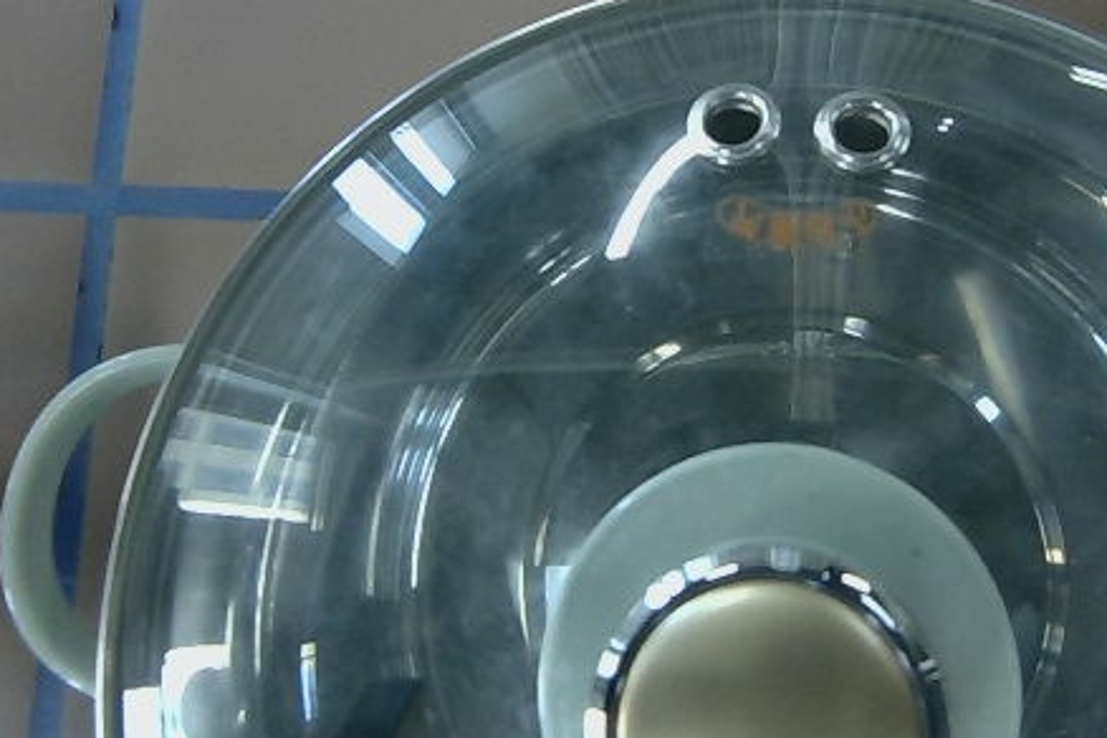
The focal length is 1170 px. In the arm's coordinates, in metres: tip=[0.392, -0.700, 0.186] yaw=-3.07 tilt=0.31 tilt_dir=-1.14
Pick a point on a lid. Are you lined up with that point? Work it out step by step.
Lid: at (852, 223)
Spot straight below the gripper: (776, 694)
Error right in the picture ≈ 0.014 m
Error up in the picture ≈ 0.073 m
Picture right, in the arm's axes = (cos(yaw), sin(yaw)) = (cos(-3.07), sin(-3.07)) = (-0.997, -0.072)
Picture up, in the arm's axes = (-sin(yaw), cos(yaw)) = (0.072, -0.997)
Move = error right × picture right + error up × picture up = 0.014 × (-0.997, -0.072) + 0.073 × (0.072, -0.997) = (-0.009, -0.074) m
Goal = tip + move = (0.392, -0.700) + (-0.009, -0.074) = (0.383, -0.774) m
Length of the move = √((-0.009)² + (-0.074)²) = 0.075 m
Lined up (within 0.02 m)? 0.075 ≥ 0.02, so no
